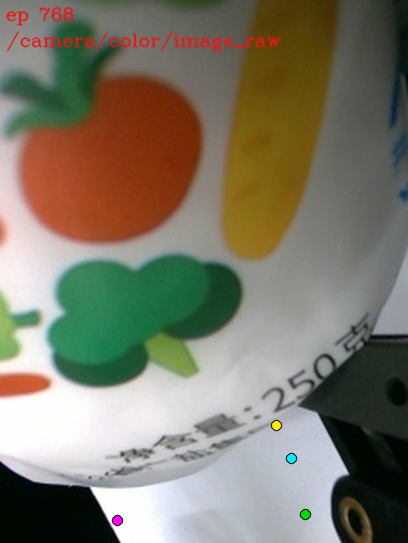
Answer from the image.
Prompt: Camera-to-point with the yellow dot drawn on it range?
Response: About 16.8cm.

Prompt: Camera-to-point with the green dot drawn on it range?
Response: About 17.1cm.

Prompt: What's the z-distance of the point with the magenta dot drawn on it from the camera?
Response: About 32.1cm.

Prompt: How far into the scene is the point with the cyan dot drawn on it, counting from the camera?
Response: About 16.7cm.

